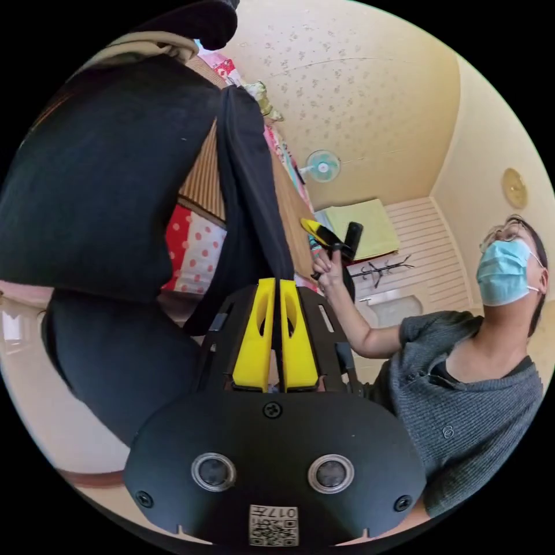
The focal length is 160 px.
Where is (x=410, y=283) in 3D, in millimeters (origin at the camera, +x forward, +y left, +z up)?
(2152, -2116, -6)

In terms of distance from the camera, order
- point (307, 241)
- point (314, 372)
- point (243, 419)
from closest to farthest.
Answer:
1. point (243, 419)
2. point (314, 372)
3. point (307, 241)

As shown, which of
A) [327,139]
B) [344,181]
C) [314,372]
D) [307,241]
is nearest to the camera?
[314,372]

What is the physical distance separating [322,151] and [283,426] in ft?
6.364

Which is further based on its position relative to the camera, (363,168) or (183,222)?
(363,168)

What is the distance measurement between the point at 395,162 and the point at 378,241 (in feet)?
4.002

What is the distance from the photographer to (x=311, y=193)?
6.957ft

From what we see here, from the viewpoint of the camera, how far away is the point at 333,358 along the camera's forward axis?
0.225ft

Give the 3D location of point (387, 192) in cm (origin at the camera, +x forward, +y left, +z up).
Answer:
(208.7, -175.9, 149.2)

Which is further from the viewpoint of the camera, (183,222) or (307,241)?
(307,241)

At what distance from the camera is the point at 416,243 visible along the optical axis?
215.4 centimetres

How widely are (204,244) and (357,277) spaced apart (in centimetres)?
264.4

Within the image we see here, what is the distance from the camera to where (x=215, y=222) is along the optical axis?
202mm

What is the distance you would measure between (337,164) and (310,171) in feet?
1.013

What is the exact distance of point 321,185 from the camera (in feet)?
6.513

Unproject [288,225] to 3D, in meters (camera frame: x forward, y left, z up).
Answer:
(0.602, -0.032, 0.222)

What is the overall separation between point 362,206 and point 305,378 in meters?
2.913

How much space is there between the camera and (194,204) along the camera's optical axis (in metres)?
0.171

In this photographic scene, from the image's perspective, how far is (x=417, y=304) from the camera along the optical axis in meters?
2.076

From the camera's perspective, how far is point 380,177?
180.9 centimetres

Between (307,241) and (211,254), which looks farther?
(307,241)

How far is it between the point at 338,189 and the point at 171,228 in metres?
2.530

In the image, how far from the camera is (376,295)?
2.345 m
